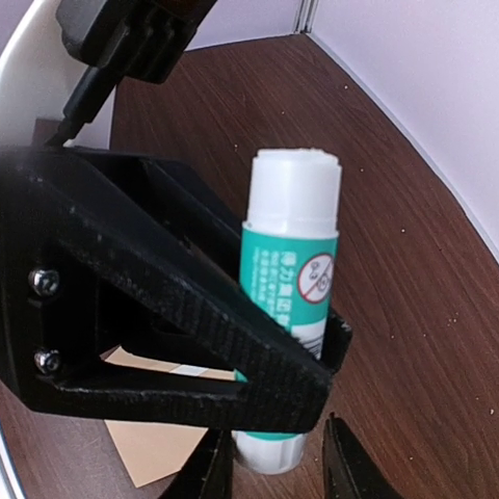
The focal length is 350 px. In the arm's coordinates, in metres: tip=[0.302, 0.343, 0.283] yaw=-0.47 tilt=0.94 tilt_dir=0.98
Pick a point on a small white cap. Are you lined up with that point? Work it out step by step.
Small white cap: at (263, 456)
Going straight down, the gripper lands at: (278, 436)
Offset right in the picture ≈ -0.007 m
Offset up in the picture ≈ -0.005 m
Picture right, in the arm's axes = (cos(yaw), sin(yaw)) = (cos(-0.47), sin(-0.47)) = (0.892, -0.453)
Picture up, in the arm's axes = (-sin(yaw), cos(yaw)) = (0.453, 0.892)
Move = offset right · picture right + offset up · picture up = -0.007 · (0.892, -0.453) + (-0.005) · (0.453, 0.892) = (-0.009, -0.001) m
New position = tip + move = (0.302, 0.343) + (-0.009, -0.001) = (0.293, 0.342) m
Distance to move = √((-0.009)² + (-0.001)²) = 0.009 m
Lined up (within 0.02 m)? 0.009 < 0.02, so yes
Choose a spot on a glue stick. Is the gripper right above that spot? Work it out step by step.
Glue stick: at (289, 234)
Going straight down, the gripper lands at: (278, 436)
Offset right in the picture ≈ -0.006 m (measured parallel to the ground, though from here the point appears right of the landing spot)
Offset up in the picture ≈ 0.036 m
Picture right, in the arm's axes = (cos(yaw), sin(yaw)) = (cos(-0.47), sin(-0.47)) = (0.892, -0.453)
Picture up, in the arm's axes = (-sin(yaw), cos(yaw)) = (0.453, 0.892)
Move = offset right · picture right + offset up · picture up = -0.006 · (0.892, -0.453) + 0.036 · (0.453, 0.892) = (0.011, 0.035) m
New position = tip + move = (0.302, 0.343) + (0.011, 0.035) = (0.313, 0.378) m
Distance to move = √(0.011² + 0.035²) = 0.037 m
Lined up (within 0.02 m)? 0.037 ≥ 0.02, so no
